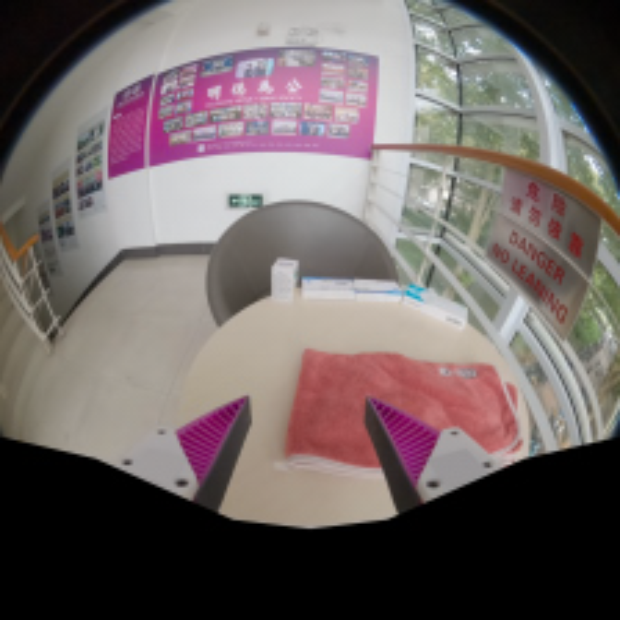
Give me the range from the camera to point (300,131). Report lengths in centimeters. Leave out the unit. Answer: 168.3
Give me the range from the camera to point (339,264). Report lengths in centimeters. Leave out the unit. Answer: 109.9
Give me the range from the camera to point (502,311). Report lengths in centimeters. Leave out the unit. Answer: 122.5
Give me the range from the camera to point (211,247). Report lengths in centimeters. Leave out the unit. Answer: 233.8
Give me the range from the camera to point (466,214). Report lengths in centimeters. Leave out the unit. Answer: 195.7
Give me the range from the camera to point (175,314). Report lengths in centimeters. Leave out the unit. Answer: 156.6
